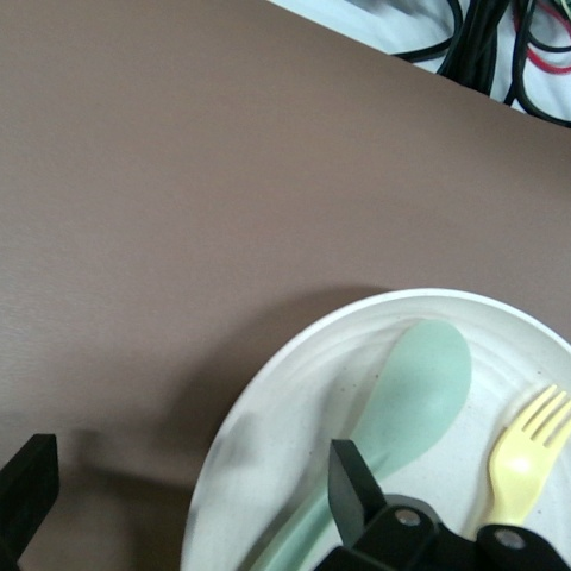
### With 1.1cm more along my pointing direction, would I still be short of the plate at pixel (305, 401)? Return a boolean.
true

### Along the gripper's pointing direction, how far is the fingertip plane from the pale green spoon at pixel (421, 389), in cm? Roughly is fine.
~3cm

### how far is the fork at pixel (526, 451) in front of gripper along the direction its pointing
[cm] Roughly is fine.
~4cm

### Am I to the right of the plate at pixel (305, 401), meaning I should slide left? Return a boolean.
false

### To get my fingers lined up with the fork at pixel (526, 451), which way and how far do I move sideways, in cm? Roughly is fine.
right: 14cm

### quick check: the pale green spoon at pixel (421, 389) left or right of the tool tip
right

